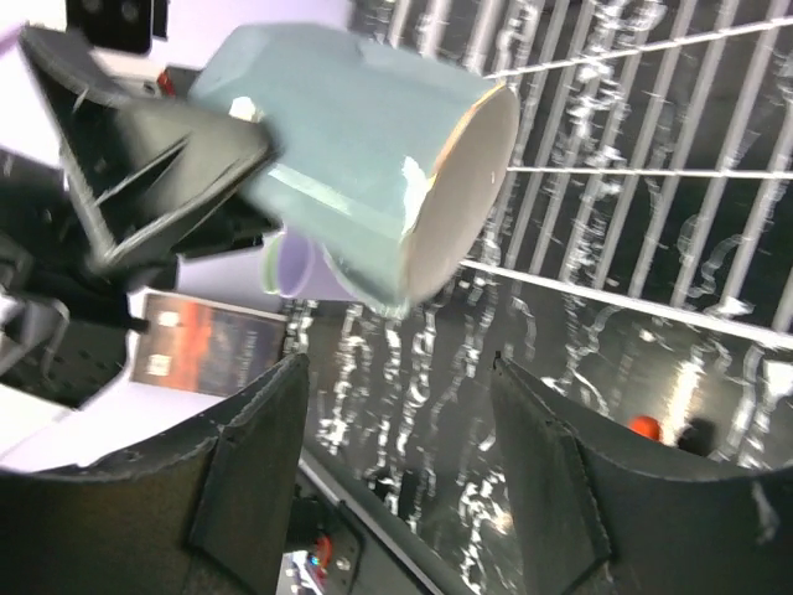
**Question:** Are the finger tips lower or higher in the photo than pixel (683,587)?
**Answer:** The finger tips are higher in the photo.

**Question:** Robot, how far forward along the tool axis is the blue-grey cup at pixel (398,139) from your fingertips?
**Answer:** Something like 0.056 metres.

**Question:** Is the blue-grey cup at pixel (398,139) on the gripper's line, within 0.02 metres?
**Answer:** Nope

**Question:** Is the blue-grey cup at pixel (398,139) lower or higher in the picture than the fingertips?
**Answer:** The blue-grey cup at pixel (398,139) is higher in the picture.

